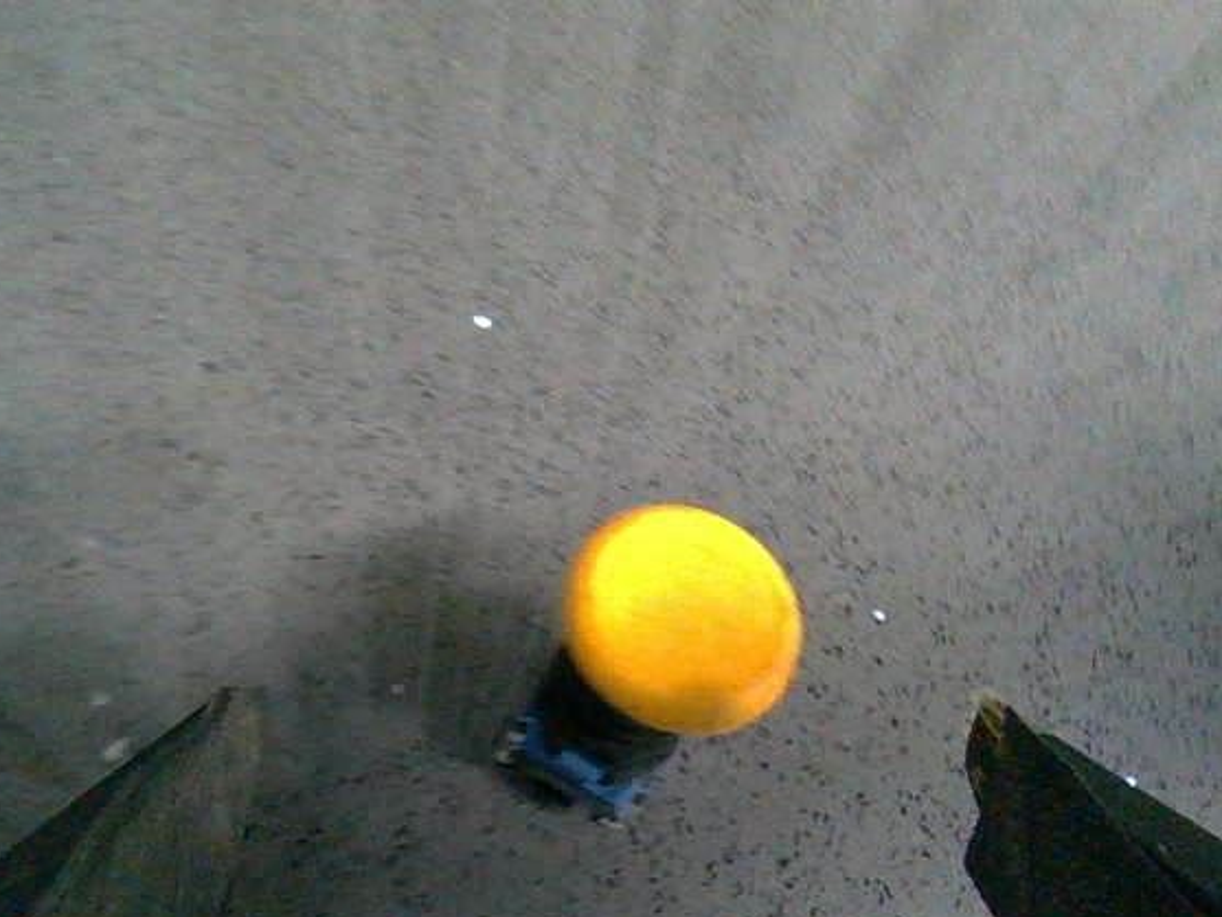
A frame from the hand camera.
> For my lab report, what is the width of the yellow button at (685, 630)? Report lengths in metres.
roughly 0.037m
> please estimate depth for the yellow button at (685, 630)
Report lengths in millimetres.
Around 129mm.
